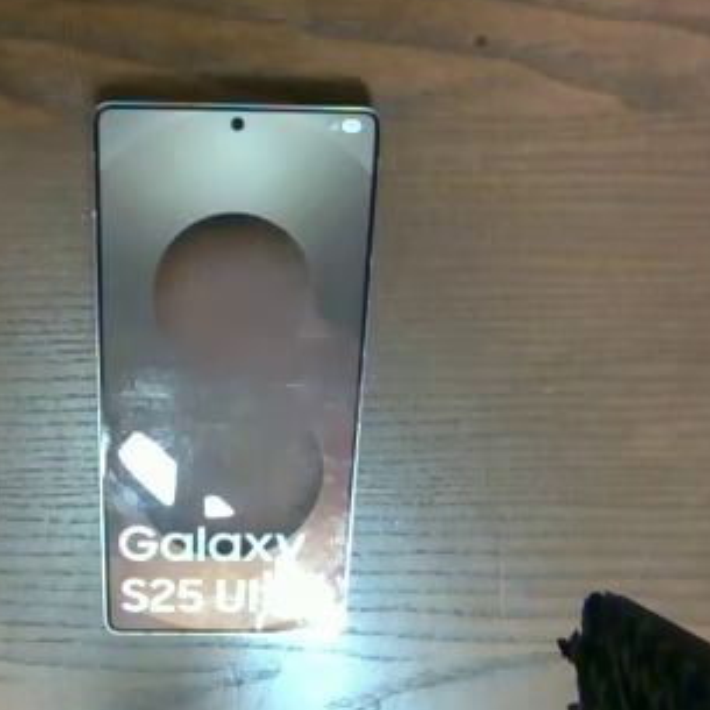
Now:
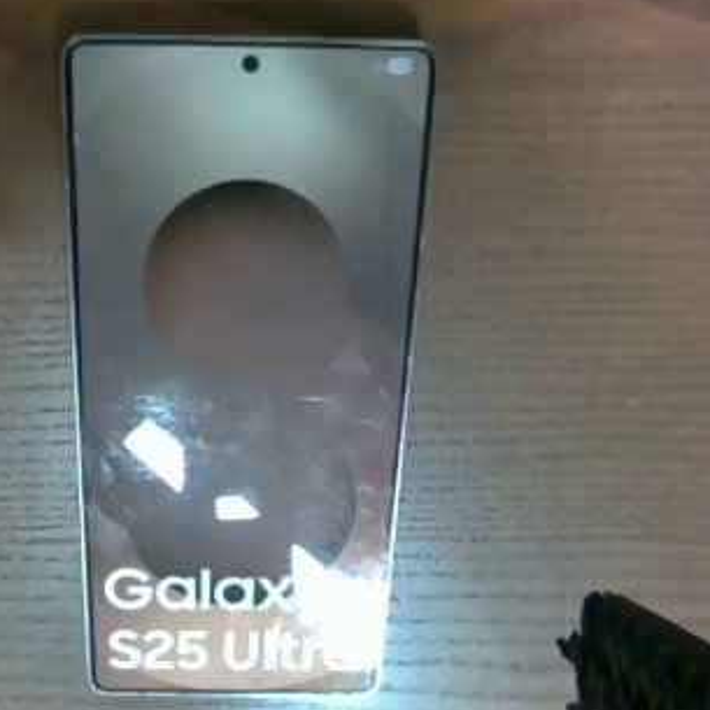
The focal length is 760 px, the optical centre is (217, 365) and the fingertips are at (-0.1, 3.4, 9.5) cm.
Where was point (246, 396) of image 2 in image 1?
[234, 384]
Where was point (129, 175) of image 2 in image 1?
[142, 209]
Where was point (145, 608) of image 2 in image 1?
[151, 560]
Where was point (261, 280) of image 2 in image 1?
[246, 292]
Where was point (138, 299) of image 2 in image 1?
[148, 307]
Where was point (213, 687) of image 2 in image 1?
[207, 628]
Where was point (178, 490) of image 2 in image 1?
[178, 462]
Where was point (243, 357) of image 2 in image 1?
[231, 353]
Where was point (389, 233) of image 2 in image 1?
[346, 256]
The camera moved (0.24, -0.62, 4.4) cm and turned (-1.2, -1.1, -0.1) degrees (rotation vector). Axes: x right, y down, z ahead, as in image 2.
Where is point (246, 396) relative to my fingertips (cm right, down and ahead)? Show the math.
In image 1: (234, 384)
Lens distortion: small
With the camera's turn undone = (234, 384) rotated by (1.2, 1.1, 0.1) degrees = (249, 368)
Disparity in y = 368 - 396 = -28 px
Pixels from centre = 368 - 365 = 3 px
Depth = (focal length * move down - pixels from centre * move ahead) / disparity = (760 * (-0.62) - 3 * 4.4) / (-28) = (-471.2 - 13.2) / (-28) = -484.4 / (-28) = 17.3 cm
Right of the camera = (x - centre x) * depth / focal length = (246 - 217) * 17.3 / 760 = 0.7 cm
Down from the camera = (y - centre y) * depth / focal length = (396 - 365) * 17.3 / 760 = 0.7 cm
Offset = (right, down, depth) - fingertips = (0.7, 0.7, 17.3) - (-0.1, 3.4, 9.5) = (0.8, -2.7, 7.8) cm
Between the fingers? no
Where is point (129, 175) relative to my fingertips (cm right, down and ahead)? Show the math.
In image 1: (142, 209)
Lens distortion: small
With the camera's turn undone = (142, 209) rotated by (1.2, 1.1, 0.1) degrees = (157, 193)
Disparity in x = 157 - 129 = 28 px
Pixels from centre = 157 - 217 = -60 px
Depth = (focal length * move right - pixels from centre * move ahead) / disparity = (760 * 0.24 - (-60) * 4.4) / 28 = (182.4 - (-264)) / 28 = 446.4 / 28 = 15.9 cm
Right of the camera = (x - centre x) * depth / focal length = (129 - 217) * 15.9 / 760 = -1.8 cm
Down from the camera = (y - centre y) * depth / focal length = (175 - 365) * 15.9 / 760 = -4.0 cm
Offset = (right, down, depth) - fingertips = (-1.8, -4.0, 15.9) - (-0.1, 3.4, 9.5) = (-1.7, -7.4, 6.4) cm
Between the fingers? no
